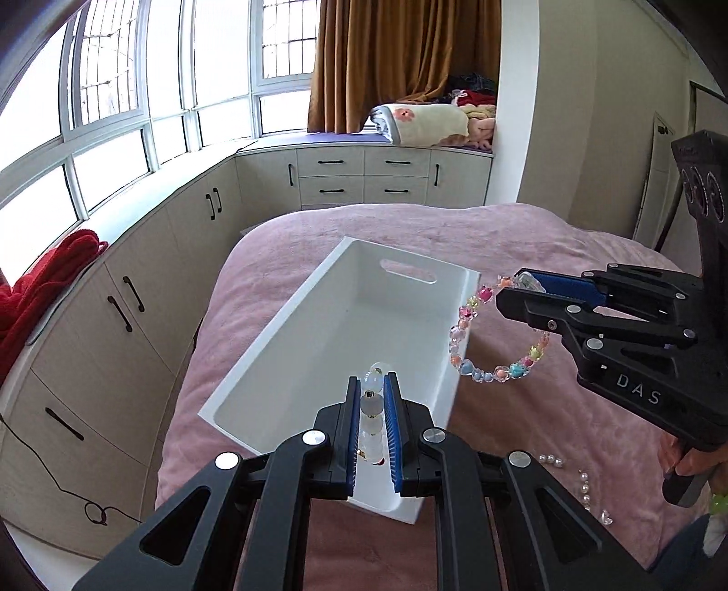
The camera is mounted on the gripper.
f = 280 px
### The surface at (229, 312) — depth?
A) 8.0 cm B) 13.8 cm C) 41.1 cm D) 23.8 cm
C

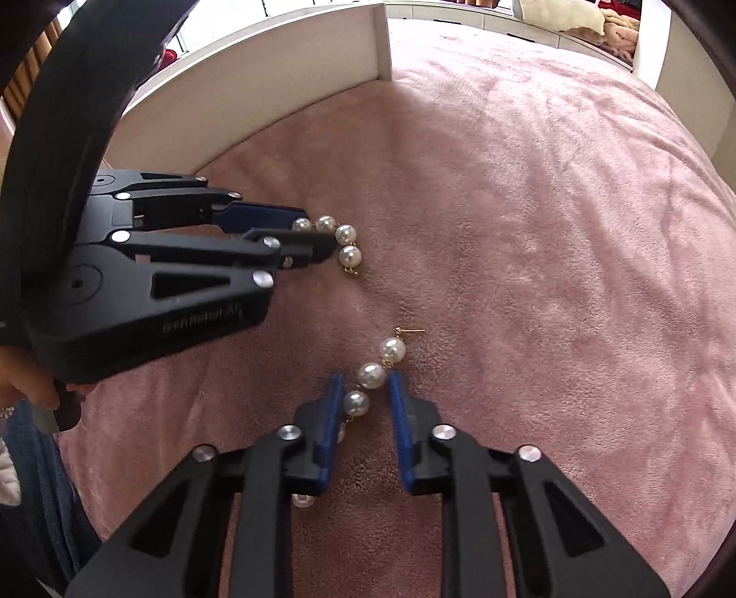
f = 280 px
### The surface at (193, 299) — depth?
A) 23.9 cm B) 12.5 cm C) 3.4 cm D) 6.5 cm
D

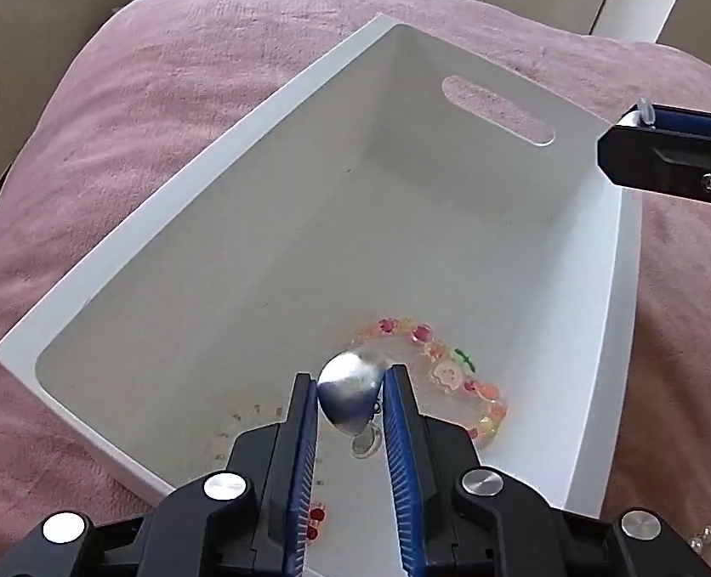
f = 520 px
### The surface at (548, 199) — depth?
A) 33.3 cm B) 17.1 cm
A

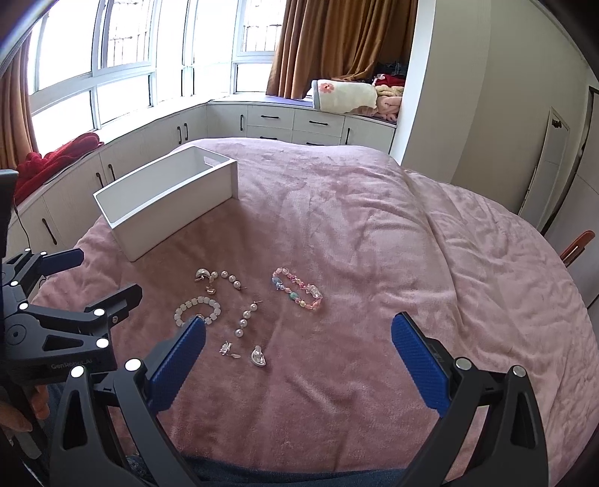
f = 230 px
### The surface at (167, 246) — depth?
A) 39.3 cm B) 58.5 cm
A

